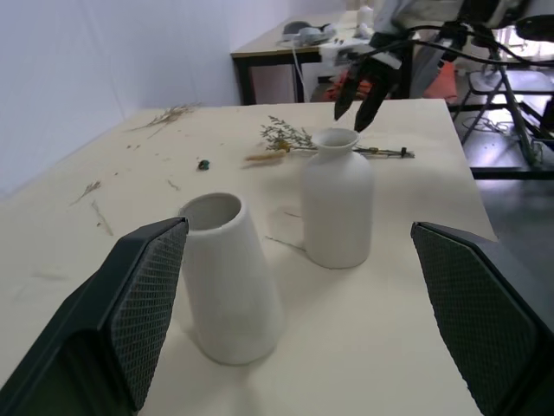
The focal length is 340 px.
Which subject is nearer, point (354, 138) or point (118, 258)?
point (118, 258)

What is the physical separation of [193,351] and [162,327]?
219 millimetres

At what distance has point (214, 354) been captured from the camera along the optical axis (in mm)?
261

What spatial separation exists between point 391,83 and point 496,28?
121mm

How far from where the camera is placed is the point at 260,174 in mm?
523

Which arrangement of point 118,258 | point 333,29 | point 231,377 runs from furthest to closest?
point 333,29 → point 231,377 → point 118,258

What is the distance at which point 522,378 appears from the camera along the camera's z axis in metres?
0.060

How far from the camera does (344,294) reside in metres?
0.314

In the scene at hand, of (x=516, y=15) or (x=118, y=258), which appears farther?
(x=516, y=15)

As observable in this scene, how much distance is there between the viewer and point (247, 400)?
24.1 centimetres

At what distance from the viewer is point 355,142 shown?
28.8 cm

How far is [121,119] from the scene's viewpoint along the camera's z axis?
834mm

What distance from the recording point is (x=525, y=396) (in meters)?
0.060

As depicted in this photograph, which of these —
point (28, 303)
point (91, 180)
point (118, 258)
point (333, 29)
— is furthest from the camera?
point (333, 29)

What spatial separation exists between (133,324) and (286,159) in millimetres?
499

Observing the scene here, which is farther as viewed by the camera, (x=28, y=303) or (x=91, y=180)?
(x=91, y=180)

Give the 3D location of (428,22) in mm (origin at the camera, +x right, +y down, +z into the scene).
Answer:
(178, -218, 394)

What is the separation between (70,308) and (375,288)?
0.953 feet

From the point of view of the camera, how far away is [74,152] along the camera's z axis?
27.90 inches

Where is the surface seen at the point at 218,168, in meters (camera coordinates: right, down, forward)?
(-0.095, -0.066, 0.557)

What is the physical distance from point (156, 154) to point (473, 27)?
0.530 metres

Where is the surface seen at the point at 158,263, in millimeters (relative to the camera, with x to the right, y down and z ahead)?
(-27, 13, 79)
